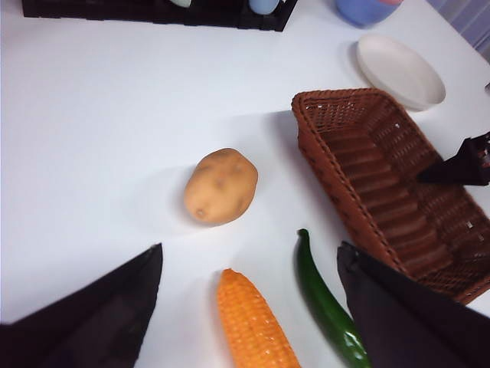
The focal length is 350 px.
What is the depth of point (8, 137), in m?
0.34
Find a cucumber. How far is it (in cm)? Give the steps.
Location: (325, 306)
Edge pixels: (312, 310), (336, 298)
Size in pixels = sqrt((336 - 312)^2 + (310 - 298)^2) = 27 px
Actual size: about 2.6 cm
Distance from the camera = focal length * actual size / size in pixels = 350 * 2.6 / 27 = 33.7 cm
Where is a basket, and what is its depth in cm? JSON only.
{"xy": [360, 153], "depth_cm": 49.3}
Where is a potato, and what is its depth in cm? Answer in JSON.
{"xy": [220, 187], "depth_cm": 32.0}
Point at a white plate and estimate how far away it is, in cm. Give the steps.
Location: (400, 69)
Edge pixels: (357, 44), (442, 101)
Size in pixels = sqrt((442 - 357)^2 + (101 - 44)^2) = 102 px
Actual size: about 19.2 cm
Distance from the camera = focal length * actual size / size in pixels = 350 * 19.2 / 102 = 65.9 cm
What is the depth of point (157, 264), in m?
0.12
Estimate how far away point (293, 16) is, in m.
0.69
